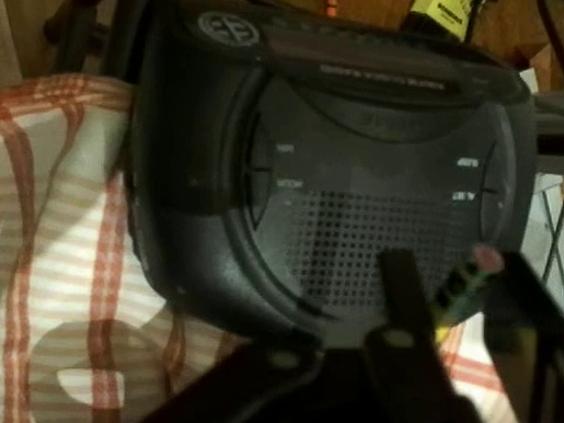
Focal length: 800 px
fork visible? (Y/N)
N

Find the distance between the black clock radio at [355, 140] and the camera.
about 9.3 inches

